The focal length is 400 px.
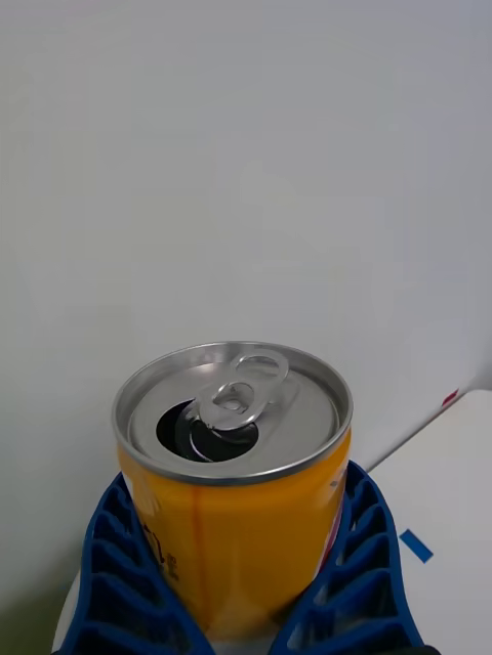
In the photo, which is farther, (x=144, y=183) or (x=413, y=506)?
(x=413, y=506)

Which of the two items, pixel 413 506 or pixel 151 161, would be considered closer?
pixel 151 161

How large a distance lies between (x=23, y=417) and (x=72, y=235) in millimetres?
97

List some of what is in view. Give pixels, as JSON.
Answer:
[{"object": "can", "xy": [235, 480]}]

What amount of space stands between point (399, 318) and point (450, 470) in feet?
1.023

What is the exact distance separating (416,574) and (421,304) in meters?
0.316

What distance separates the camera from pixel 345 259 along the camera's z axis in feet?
0.981

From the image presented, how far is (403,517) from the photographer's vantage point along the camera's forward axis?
0.517 meters

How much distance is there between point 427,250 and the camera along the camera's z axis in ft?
1.191

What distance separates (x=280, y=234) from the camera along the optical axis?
0.824 ft

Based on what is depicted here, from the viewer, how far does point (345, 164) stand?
257 mm

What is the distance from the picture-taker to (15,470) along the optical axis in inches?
8.49

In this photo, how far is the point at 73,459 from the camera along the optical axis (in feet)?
0.767

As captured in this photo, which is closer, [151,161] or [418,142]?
[151,161]

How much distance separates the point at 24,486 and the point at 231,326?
15.0 cm

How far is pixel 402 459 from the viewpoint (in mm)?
588

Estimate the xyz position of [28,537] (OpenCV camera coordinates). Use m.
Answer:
(-0.132, 0.127, 0.242)

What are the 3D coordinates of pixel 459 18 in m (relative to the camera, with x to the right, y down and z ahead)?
(0.140, -0.203, 0.261)
